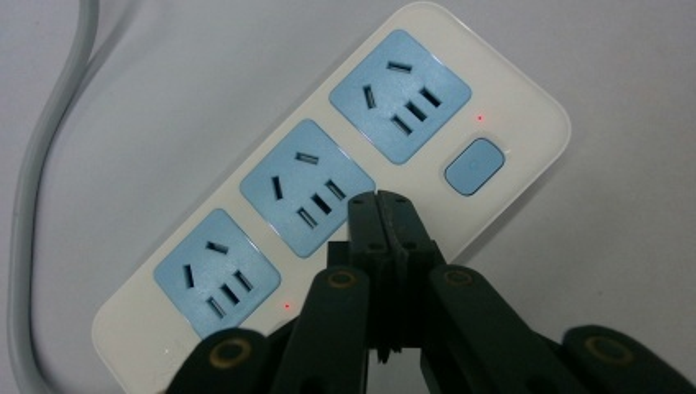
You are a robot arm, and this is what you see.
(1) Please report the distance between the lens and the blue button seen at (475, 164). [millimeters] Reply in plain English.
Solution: Seen from the camera, the blue button seen at (475, 164) lies at a depth of 110mm.
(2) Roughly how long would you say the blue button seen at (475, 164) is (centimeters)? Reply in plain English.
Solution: The overall length of the blue button seen at (475, 164) works out to 1.8cm.
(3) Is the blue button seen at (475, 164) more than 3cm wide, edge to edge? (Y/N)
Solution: N
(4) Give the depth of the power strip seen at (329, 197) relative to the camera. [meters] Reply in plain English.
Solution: The depth of the power strip seen at (329, 197) is 0.115m.
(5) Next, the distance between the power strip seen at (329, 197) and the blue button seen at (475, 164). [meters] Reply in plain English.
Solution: The 3D distance between the power strip seen at (329, 197) and the blue button seen at (475, 164) comes to 0.047m.
